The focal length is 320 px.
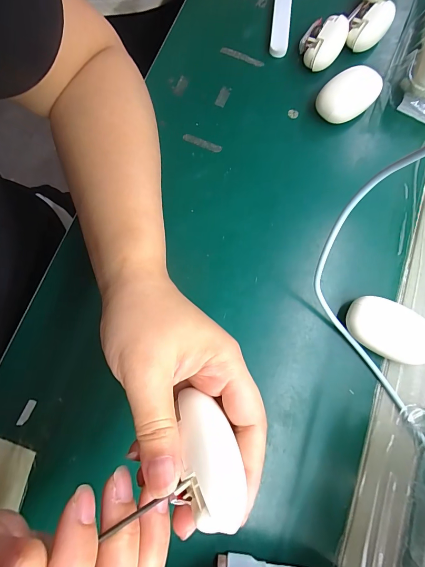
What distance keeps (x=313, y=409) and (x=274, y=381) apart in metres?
0.04

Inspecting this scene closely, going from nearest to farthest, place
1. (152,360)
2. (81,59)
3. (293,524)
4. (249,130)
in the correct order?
(152,360) → (81,59) → (293,524) → (249,130)

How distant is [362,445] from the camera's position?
10.46 inches

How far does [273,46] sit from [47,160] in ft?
3.51

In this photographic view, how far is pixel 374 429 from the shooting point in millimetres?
268

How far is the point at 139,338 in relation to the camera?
161mm

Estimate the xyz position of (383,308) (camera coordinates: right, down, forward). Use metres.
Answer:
(0.139, 0.018, 0.260)

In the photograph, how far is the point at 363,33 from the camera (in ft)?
0.97

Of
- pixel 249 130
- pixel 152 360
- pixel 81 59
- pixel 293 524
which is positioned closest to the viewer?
pixel 152 360

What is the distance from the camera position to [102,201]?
0.657 ft

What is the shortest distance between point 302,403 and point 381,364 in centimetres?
7.4

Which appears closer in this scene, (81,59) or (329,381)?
(81,59)

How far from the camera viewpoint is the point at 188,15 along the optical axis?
319 millimetres

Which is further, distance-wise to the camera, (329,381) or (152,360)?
(329,381)

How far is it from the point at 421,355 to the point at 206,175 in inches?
9.26

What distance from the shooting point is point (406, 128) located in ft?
1.02

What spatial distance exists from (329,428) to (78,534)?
198 mm

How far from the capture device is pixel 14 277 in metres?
0.28

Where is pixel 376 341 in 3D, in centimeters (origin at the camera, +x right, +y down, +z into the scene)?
(13.1, 4.4, 25.9)

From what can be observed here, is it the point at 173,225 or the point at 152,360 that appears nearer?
the point at 152,360

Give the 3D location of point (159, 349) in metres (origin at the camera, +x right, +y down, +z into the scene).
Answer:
(-0.027, 0.032, 0.160)

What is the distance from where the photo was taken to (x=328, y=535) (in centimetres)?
25.4

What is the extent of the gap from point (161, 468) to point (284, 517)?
0.533 ft
